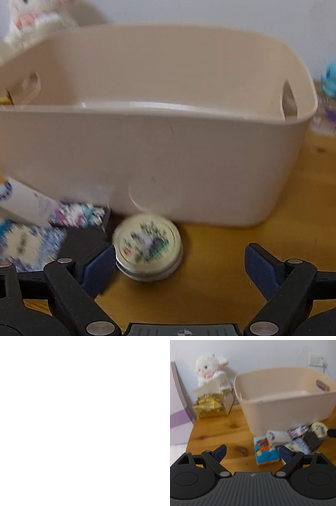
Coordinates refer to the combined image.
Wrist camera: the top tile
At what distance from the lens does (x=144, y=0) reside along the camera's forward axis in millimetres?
446

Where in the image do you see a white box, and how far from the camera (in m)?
(24, 205), 0.219 m

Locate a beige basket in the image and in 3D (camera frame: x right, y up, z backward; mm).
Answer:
(149, 152), at (-12, 10, -178)

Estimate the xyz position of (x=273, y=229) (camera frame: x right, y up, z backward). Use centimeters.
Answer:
(9.2, -5.3, -22.4)

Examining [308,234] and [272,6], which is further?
[272,6]

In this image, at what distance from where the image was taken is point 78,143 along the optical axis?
0.600 feet

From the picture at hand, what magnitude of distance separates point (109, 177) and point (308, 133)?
26.7 centimetres

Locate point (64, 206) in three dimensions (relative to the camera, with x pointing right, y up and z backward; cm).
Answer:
(-8.8, -3.2, -22.3)

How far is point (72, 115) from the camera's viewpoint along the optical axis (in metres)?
0.166

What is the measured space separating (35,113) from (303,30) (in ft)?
1.497

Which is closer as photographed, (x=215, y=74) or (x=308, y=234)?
(x=308, y=234)

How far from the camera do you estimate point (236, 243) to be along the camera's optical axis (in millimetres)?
217

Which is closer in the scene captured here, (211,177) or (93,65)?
(211,177)

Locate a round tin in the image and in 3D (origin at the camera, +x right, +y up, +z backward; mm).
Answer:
(148, 244), at (-15, -56, -197)

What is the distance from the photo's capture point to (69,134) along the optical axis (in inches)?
7.04

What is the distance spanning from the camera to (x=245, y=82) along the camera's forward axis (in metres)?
0.320

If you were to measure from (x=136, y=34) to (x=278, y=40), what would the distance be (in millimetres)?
169

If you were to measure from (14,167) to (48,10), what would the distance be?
0.336 m

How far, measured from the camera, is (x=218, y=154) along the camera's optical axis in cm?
16.8

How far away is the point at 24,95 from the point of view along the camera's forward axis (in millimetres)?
291
